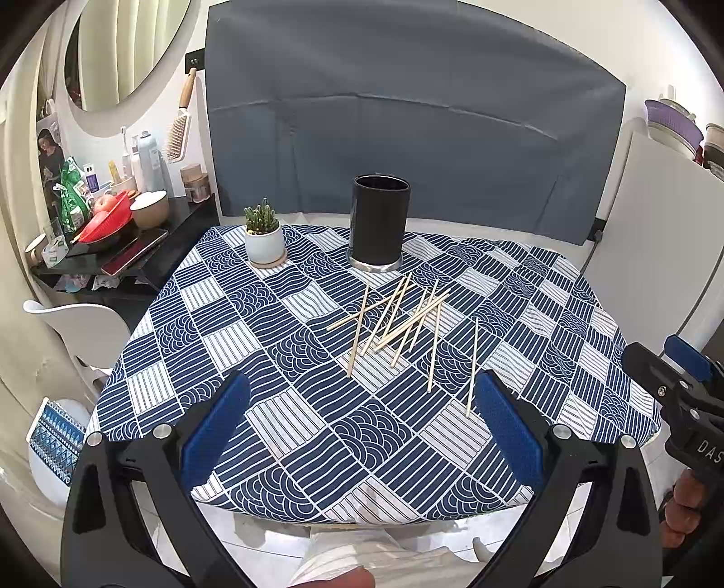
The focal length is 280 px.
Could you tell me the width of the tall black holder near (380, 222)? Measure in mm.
101 mm
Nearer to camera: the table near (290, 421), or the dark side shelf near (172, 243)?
the table
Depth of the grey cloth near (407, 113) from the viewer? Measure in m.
0.537 m
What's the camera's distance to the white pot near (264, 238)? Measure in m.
0.479 m
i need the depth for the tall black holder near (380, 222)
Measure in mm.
475 mm
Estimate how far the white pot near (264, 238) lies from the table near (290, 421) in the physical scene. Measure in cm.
32.5 cm
